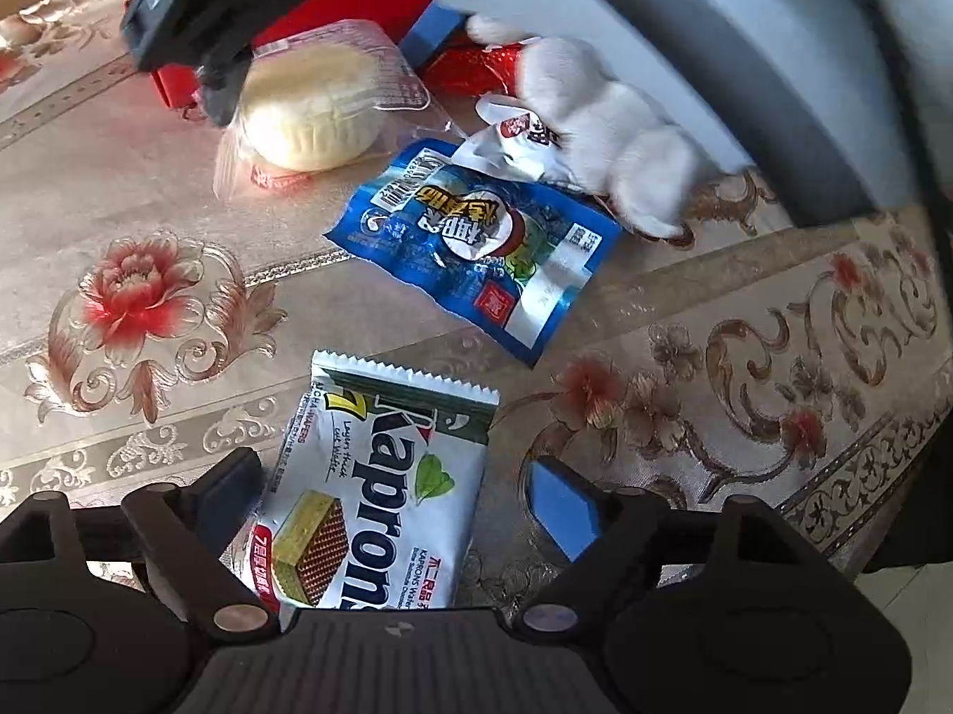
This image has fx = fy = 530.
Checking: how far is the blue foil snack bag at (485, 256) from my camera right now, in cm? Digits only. 17.6
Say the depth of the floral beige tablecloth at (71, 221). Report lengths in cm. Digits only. 19.9
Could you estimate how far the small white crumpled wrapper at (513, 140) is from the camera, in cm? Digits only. 20.0
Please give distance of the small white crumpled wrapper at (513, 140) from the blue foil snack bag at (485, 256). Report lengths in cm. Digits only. 6.1
